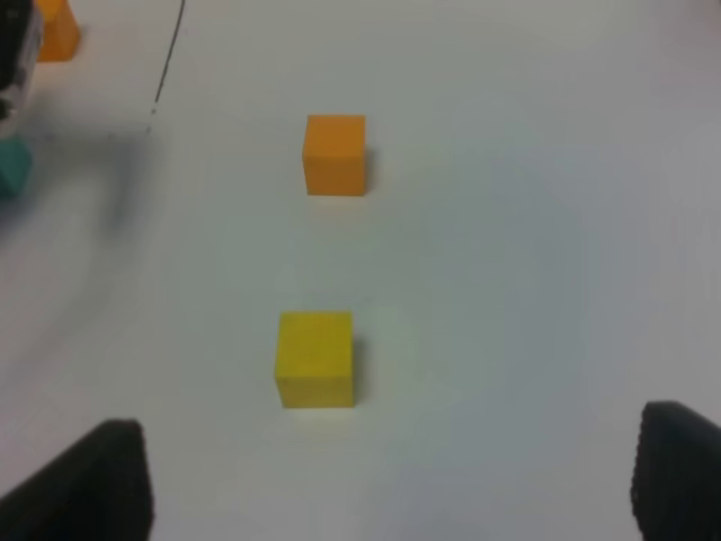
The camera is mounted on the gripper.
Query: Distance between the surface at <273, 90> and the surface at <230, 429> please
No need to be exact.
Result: 281 millimeters
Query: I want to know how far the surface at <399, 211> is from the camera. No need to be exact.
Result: I'd estimate 462 millimeters.
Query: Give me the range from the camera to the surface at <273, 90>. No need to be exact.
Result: It's about 533 millimeters away.
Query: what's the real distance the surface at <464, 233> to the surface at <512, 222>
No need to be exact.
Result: I'd say 34 millimeters.
